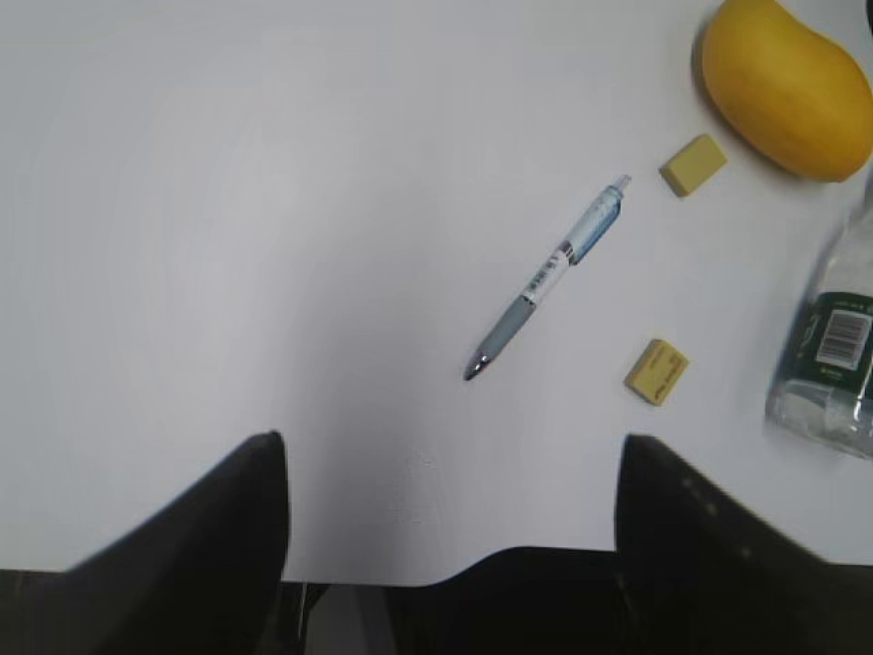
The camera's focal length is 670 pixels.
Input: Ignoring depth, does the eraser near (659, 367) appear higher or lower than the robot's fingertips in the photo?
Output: higher
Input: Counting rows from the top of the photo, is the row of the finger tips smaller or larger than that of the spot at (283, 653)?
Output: smaller
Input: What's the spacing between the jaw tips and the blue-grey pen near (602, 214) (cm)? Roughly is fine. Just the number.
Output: 28
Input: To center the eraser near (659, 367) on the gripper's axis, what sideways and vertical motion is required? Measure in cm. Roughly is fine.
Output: 12 right / 10 down
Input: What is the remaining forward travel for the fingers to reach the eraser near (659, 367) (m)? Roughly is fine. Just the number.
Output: 0.24
